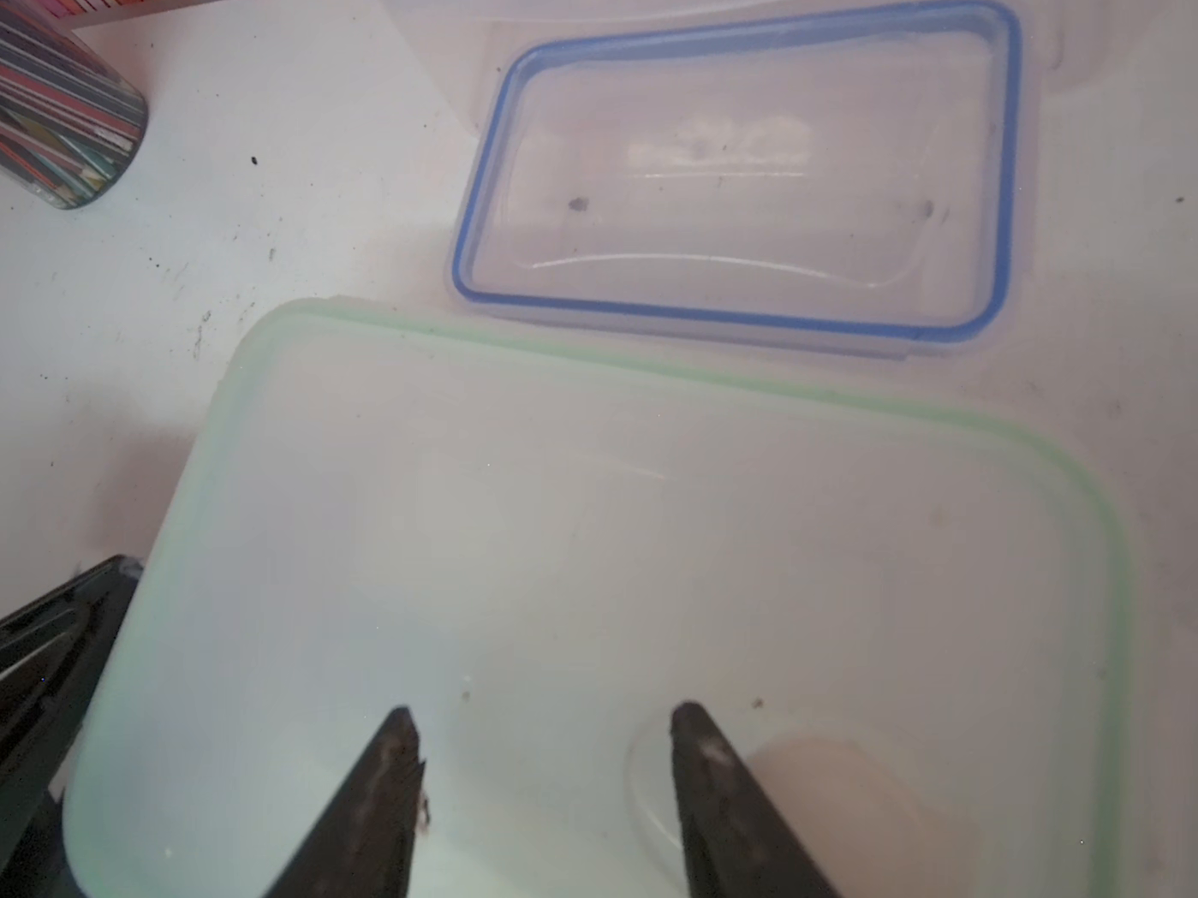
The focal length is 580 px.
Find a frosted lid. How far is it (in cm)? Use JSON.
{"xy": [753, 183], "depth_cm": 19.9}
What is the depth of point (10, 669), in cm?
15.1
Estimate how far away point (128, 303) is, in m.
0.31
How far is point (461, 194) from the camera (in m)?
0.24
